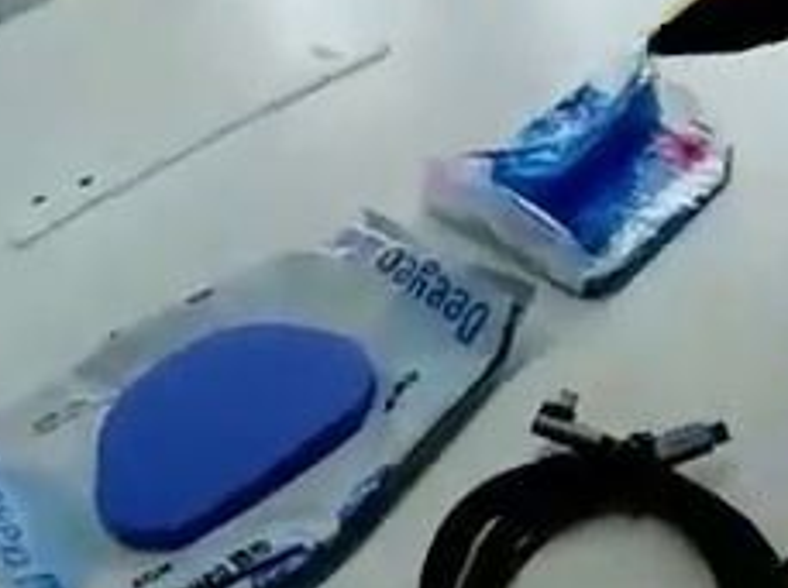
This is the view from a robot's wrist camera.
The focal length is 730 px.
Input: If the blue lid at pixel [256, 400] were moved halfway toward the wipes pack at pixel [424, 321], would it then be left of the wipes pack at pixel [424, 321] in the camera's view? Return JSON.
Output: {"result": "yes"}
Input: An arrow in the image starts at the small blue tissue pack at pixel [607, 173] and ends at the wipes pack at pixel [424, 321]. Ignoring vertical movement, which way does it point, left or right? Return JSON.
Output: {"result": "left"}
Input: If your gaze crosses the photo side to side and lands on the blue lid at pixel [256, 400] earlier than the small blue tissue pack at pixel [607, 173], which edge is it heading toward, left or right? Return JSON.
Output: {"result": "right"}
